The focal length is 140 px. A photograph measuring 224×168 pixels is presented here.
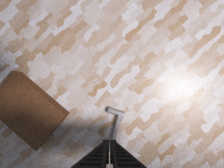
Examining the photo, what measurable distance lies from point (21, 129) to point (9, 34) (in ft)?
0.45

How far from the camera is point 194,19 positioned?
0.19m

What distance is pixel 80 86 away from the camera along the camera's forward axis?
195 millimetres

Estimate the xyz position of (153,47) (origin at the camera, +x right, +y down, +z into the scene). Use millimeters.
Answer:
(57, -50, 193)

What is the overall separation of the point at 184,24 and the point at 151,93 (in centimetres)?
10.4

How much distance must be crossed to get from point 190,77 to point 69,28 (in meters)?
0.18

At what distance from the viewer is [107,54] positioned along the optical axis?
0.636 ft

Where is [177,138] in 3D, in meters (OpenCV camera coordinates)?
(0.091, 0.076, 0.195)

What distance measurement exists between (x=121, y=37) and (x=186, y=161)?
0.20 metres

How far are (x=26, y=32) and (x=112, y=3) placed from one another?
0.427ft

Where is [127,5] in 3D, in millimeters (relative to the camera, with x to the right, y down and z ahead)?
(21, -110, 193)

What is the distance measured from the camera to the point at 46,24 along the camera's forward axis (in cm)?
19.4

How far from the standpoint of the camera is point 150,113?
19.5 cm

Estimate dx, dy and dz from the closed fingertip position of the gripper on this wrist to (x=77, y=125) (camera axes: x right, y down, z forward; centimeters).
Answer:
(-4.7, -0.4, 4.9)

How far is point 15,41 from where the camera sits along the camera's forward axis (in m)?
0.19

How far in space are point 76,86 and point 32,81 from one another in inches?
2.50

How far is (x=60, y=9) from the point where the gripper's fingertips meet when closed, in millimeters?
190

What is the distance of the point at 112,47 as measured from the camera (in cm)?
19.4

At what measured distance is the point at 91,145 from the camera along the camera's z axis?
196mm

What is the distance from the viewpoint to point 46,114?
0.574 feet
